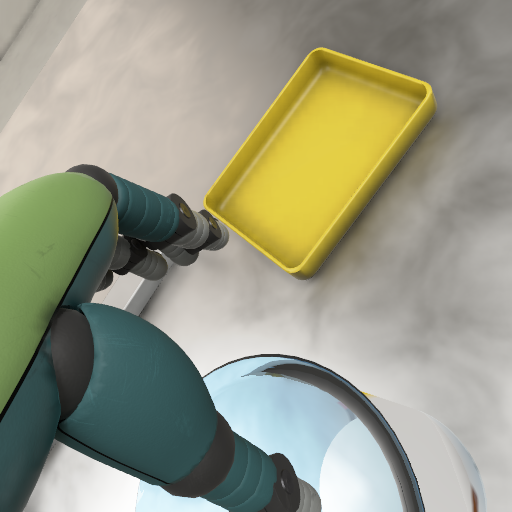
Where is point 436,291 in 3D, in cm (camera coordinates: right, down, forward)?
(10.5, 2.1, 28.5)

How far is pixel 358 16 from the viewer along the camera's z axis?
38.7 cm

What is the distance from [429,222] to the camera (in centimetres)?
30.1

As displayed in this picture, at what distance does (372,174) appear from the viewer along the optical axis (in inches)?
12.14

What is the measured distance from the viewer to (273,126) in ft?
1.256

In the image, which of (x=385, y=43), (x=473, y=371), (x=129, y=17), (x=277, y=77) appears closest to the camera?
(x=473, y=371)

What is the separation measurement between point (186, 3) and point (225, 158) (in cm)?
21.9

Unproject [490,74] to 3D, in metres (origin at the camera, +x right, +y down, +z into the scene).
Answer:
(0.150, -0.116, 0.313)

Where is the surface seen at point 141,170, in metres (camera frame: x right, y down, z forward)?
(-0.108, -0.081, 0.462)

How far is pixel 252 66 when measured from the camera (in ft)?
1.415

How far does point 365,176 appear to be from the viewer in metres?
0.332

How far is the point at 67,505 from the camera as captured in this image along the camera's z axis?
372 millimetres

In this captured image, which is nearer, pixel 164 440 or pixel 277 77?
pixel 164 440

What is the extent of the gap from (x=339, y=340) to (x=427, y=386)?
0.192 feet

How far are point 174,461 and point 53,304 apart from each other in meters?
0.044

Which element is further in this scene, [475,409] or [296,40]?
[296,40]

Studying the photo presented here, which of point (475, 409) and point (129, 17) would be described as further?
point (129, 17)

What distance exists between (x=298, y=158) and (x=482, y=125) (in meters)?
0.126

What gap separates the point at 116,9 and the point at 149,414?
23.94 inches

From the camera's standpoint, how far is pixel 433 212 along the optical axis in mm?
302

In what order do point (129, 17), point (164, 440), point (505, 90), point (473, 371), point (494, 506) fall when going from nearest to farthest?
point (164, 440) → point (494, 506) → point (473, 371) → point (505, 90) → point (129, 17)

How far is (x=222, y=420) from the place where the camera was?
4.94 inches

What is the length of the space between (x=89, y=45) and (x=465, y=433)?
1.892 ft
